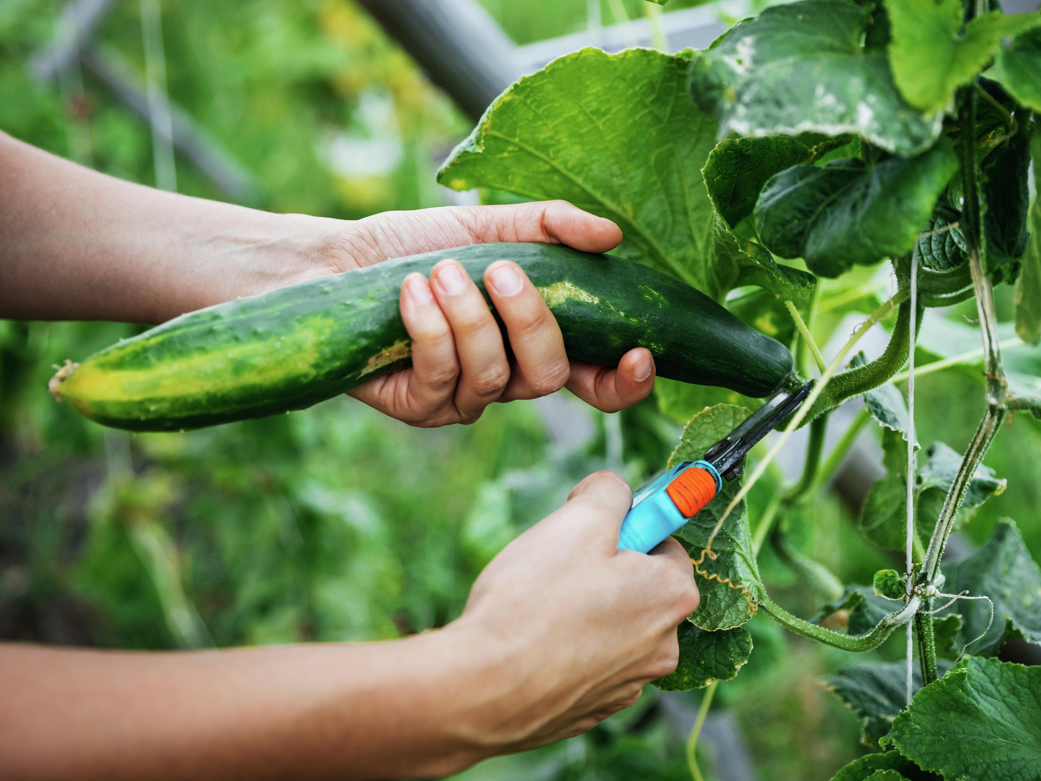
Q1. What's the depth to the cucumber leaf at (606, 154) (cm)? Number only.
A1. 55.1

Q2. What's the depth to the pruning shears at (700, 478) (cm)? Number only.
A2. 47.6

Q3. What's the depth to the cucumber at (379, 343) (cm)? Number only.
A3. 47.4

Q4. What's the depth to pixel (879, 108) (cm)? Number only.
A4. 38.1

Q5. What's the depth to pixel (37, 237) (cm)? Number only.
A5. 62.9

